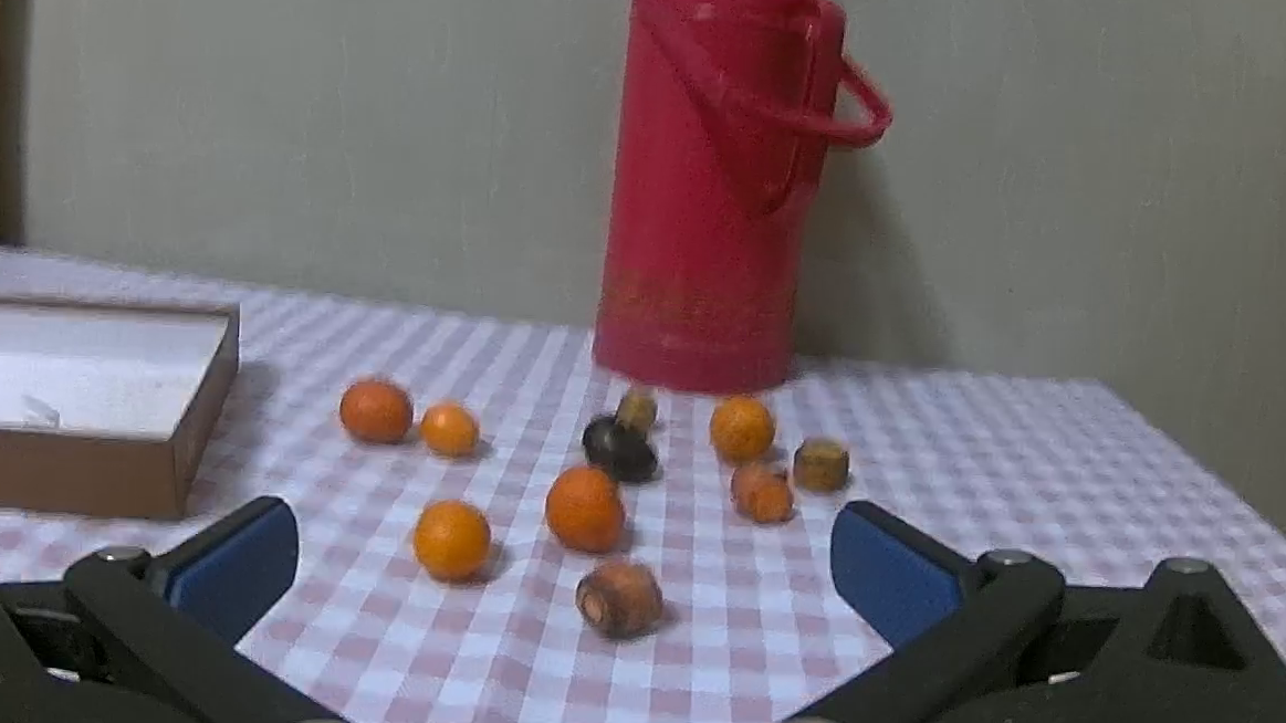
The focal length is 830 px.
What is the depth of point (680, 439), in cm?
50.8
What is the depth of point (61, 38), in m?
0.750
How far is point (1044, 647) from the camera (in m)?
0.079
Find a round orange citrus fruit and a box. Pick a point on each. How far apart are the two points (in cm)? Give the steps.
Round orange citrus fruit: at (375, 407), depth ≈ 44.8 cm
Box: at (68, 407), depth ≈ 43.5 cm
Gap across the image ≈ 20.0 cm
Depth gap = 44.8 − 43.5 = 1.3 cm
Total distance = √(gap across the image² + depth gap²) = √(20.0² + 1.3²) = 20.0 cm
